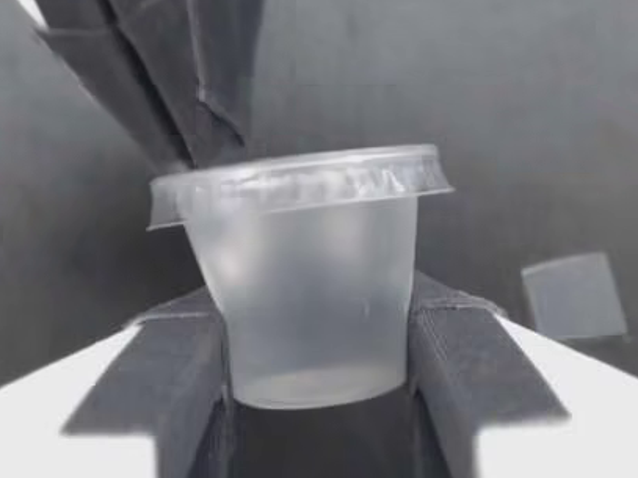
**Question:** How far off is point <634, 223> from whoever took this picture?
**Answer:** 8.6 in

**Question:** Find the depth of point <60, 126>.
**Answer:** 9.2 in

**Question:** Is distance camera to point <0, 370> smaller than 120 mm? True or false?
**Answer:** False

